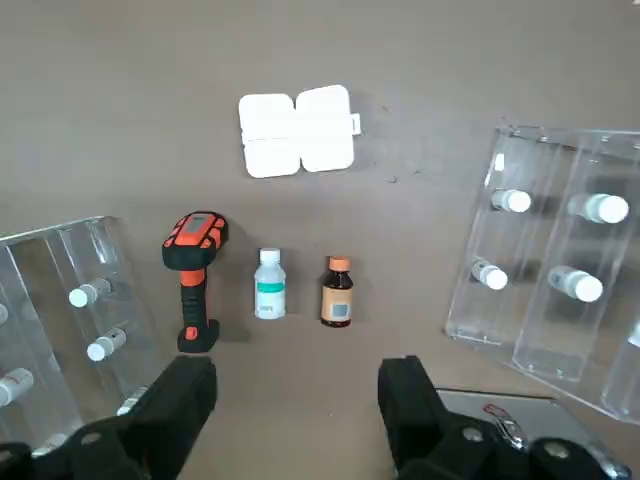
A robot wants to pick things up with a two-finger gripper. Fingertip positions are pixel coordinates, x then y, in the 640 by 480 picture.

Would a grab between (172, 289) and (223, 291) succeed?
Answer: Yes

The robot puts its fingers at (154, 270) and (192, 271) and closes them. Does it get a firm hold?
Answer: No

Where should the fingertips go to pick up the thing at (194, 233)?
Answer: [[178, 284], [214, 285]]

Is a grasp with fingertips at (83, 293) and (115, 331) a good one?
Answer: No

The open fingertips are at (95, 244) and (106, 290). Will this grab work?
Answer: No

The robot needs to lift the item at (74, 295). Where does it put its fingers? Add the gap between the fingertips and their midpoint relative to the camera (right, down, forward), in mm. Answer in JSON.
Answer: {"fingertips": [[83, 277], [100, 306]], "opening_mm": 49, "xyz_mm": [-350, 73, 582]}

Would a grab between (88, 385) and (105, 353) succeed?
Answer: No

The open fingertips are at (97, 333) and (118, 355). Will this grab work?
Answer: Yes

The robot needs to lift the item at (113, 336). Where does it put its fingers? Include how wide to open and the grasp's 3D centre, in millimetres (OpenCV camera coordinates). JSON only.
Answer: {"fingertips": [[97, 331], [118, 356]], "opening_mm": 50, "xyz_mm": [-330, 154, 591]}

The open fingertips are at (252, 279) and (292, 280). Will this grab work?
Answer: Yes

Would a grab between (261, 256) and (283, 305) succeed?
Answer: No

